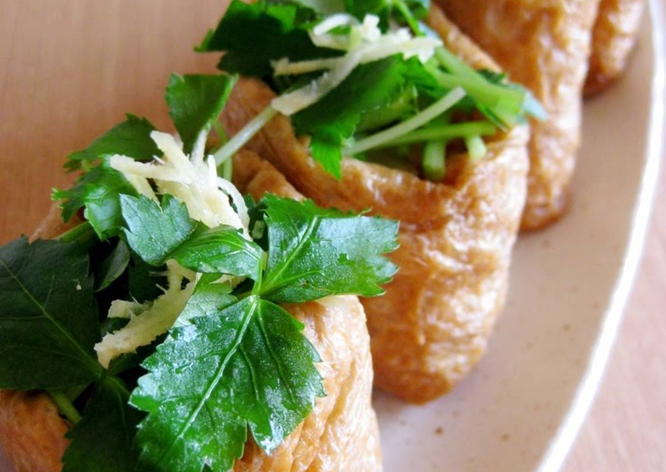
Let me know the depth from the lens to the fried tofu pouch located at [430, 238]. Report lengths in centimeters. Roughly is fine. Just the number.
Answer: 20
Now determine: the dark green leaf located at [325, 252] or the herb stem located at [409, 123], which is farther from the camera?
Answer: herb stem
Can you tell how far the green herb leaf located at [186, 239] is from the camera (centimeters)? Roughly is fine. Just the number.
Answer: 16
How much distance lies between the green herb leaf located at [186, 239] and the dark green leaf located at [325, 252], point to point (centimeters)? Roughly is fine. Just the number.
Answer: 2
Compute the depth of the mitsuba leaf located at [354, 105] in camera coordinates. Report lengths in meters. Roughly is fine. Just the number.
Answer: 0.19
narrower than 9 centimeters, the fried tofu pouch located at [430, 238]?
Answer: yes
